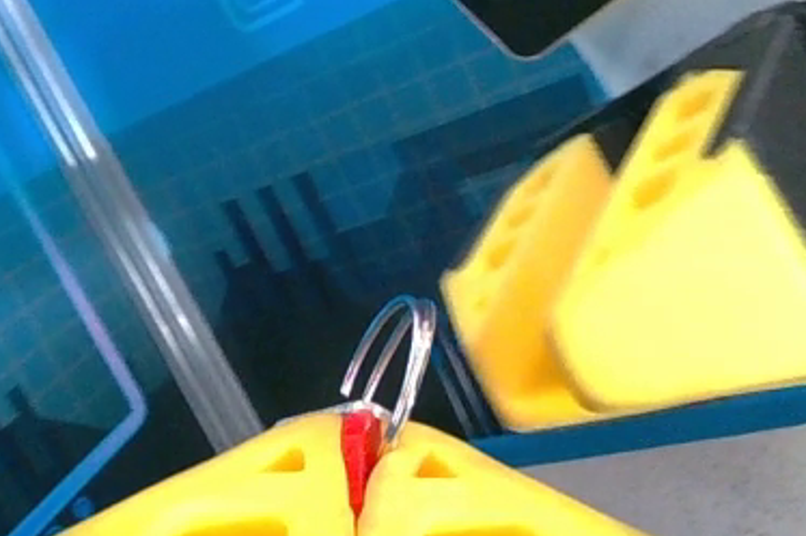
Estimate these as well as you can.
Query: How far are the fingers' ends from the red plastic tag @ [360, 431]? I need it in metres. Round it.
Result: 0.01
